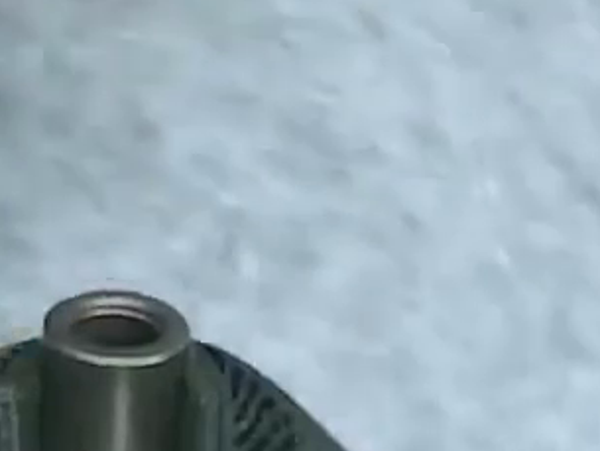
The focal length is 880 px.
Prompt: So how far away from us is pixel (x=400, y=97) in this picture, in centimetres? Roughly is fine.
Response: Looks like 16 centimetres.

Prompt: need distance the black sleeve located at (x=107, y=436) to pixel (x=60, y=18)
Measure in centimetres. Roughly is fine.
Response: Around 8 centimetres.

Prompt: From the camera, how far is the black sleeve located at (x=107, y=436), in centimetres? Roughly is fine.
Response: Estimated at 11 centimetres.

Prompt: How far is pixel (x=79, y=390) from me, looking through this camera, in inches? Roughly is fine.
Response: Roughly 4 inches.

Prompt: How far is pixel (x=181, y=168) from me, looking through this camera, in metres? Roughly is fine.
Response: It's about 0.16 metres away.

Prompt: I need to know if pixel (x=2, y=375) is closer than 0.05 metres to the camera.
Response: no

